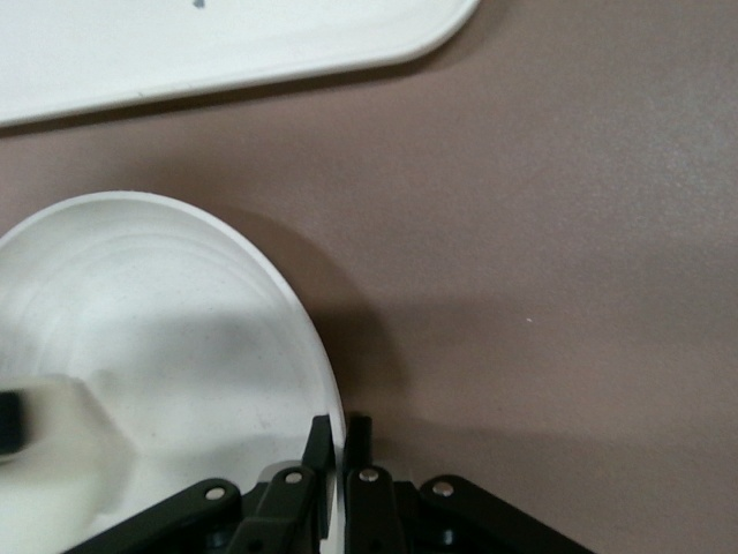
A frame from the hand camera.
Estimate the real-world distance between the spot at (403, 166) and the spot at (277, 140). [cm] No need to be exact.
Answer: 5
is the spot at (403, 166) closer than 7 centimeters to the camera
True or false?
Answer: false
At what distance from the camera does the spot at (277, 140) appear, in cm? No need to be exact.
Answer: 17
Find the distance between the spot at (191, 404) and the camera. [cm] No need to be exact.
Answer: 18
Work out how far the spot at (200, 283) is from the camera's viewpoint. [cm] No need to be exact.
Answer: 17
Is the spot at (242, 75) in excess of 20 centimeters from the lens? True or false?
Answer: false
